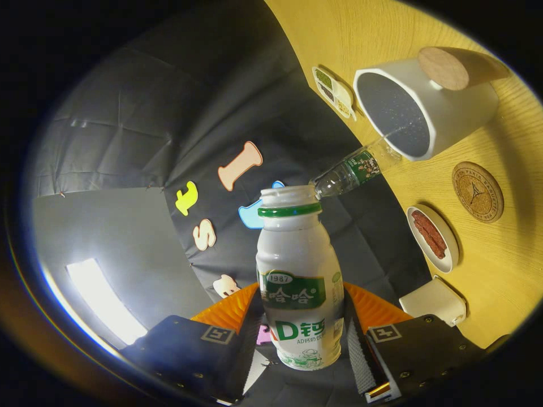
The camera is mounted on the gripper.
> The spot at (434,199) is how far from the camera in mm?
About 278 millimeters.
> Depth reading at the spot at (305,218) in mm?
About 97 millimeters.
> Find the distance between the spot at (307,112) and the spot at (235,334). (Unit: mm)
About 884 millimeters.
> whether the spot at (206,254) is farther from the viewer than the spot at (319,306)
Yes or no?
Yes.
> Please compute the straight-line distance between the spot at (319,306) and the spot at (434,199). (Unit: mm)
About 373 millimeters.
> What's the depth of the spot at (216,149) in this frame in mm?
About 963 millimeters.
